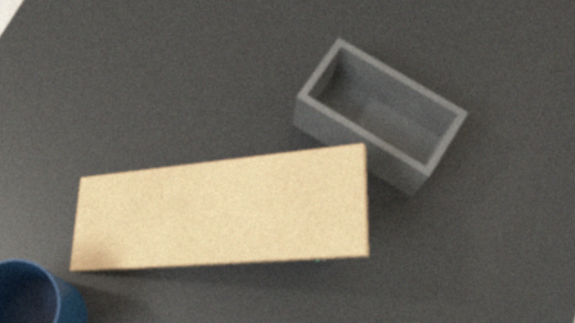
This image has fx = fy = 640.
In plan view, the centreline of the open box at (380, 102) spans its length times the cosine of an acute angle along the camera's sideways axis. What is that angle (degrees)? 33
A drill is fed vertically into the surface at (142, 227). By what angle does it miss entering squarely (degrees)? 24
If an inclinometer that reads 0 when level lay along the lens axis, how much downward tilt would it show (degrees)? 70
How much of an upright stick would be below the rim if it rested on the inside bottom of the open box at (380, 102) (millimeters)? 50
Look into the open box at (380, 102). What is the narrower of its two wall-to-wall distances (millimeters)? 53
